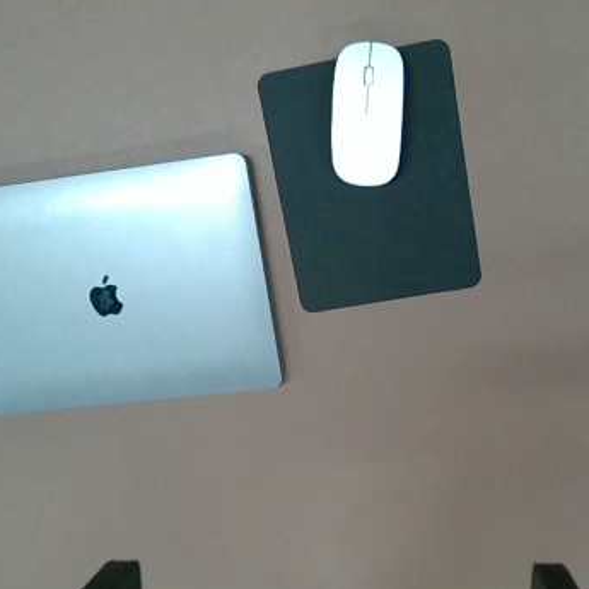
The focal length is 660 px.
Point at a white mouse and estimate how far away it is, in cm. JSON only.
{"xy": [366, 113], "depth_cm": 54.0}
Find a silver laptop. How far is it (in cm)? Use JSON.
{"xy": [108, 287], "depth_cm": 60.5}
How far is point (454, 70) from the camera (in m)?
0.549
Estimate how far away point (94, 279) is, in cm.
60.4
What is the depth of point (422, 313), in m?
0.600
